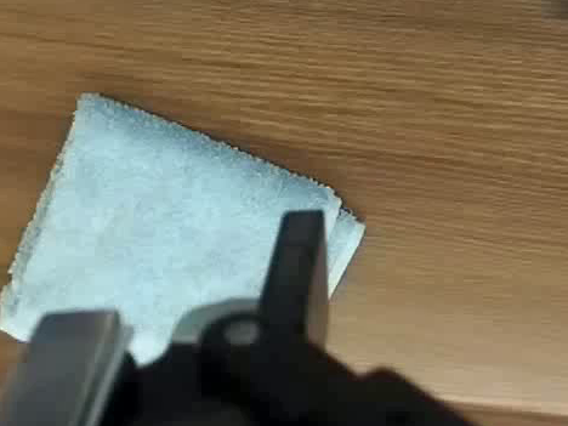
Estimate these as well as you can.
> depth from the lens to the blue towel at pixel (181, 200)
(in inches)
Maybe 21.0 in.
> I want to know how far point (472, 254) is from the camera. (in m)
Approximately 0.535 m.
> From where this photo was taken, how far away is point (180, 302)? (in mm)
About 565 mm.
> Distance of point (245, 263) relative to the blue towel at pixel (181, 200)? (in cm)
Roughly 5.3 cm in a straight line.
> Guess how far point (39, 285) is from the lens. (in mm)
Point (39, 285) sits about 577 mm away.
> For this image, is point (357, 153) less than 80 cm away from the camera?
Yes
